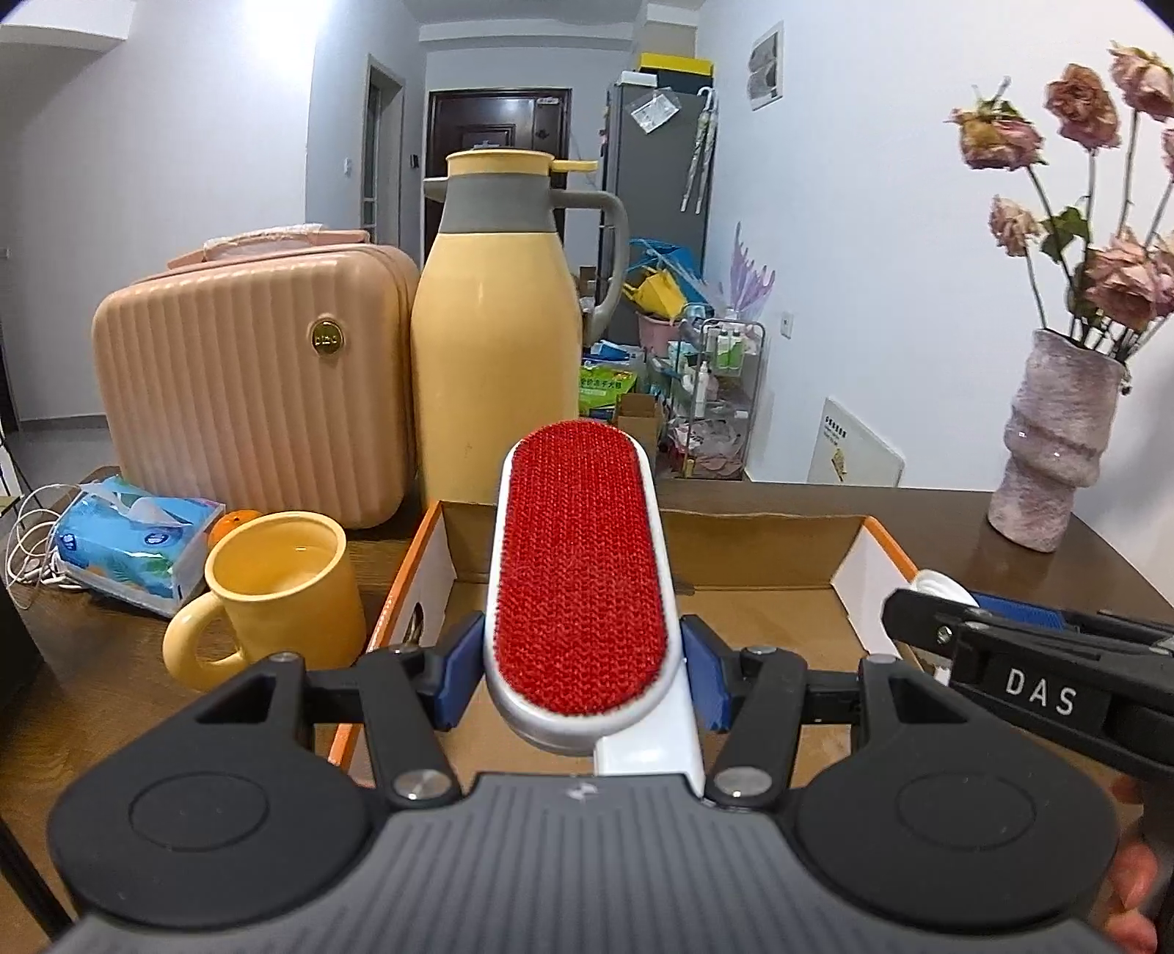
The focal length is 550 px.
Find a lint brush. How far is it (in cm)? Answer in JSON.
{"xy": [580, 558], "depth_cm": 15.5}
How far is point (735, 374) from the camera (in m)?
1.903
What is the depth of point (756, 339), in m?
1.911
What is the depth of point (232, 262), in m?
0.352
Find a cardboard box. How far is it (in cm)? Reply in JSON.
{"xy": [764, 543], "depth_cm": 39.6}
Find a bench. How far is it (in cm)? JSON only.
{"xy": [1028, 580], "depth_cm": 42.9}
